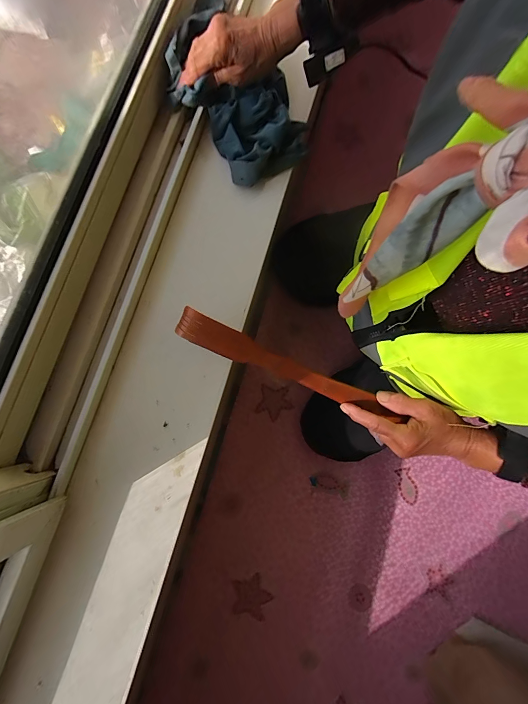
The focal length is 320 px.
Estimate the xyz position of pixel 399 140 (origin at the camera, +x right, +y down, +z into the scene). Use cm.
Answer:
(34.0, -53.0, 80.8)

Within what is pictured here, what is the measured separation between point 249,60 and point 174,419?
18.08 inches

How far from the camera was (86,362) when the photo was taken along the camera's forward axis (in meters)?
0.410

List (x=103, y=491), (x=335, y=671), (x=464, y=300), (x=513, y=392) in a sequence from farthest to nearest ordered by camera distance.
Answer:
1. (x=335, y=671)
2. (x=103, y=491)
3. (x=464, y=300)
4. (x=513, y=392)

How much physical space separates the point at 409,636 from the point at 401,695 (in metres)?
0.104

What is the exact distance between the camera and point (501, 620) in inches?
25.92

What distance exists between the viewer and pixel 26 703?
34.9 cm

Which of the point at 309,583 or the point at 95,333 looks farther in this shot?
the point at 309,583

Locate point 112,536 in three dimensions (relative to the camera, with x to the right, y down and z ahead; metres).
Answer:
(-0.178, 0.217, 0.380)

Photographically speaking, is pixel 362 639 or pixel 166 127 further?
pixel 362 639

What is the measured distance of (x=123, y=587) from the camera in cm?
37.4

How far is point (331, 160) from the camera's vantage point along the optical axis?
801 millimetres

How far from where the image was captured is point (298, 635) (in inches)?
24.64

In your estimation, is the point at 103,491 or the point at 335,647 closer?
the point at 103,491

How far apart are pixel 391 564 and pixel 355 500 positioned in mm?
149

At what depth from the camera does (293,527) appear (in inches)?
25.45

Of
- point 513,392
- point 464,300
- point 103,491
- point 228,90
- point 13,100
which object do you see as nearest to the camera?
point 513,392

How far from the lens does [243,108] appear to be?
1.491ft

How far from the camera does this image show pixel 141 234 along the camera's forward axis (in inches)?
17.24

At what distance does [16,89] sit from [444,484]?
8.235ft

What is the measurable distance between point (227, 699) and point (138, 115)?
98.3 cm

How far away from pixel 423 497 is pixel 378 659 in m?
0.320

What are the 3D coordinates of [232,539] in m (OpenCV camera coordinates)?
(-0.062, 0.373, 0.640)
